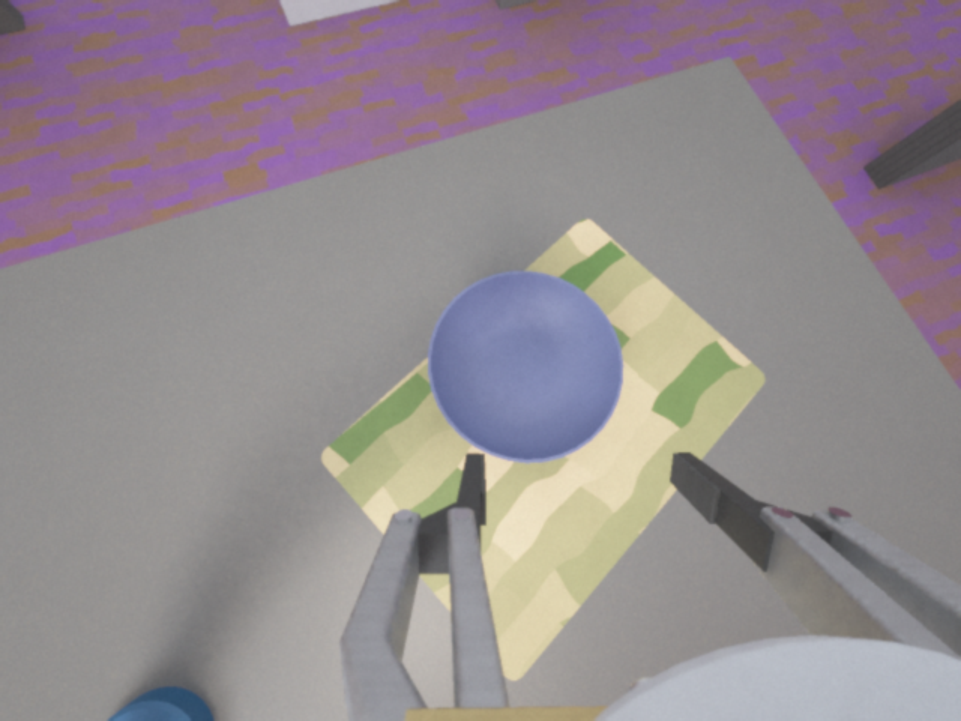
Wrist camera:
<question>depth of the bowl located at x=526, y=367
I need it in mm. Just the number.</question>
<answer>373</answer>
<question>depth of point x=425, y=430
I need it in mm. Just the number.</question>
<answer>357</answer>
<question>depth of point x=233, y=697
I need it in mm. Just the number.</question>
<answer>300</answer>
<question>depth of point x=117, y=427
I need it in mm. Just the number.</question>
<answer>345</answer>
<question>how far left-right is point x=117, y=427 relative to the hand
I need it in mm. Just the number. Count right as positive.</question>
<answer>-377</answer>
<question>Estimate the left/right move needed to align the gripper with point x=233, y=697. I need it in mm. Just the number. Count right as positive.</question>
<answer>-238</answer>
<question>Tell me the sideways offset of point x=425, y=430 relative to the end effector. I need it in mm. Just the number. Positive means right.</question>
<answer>-88</answer>
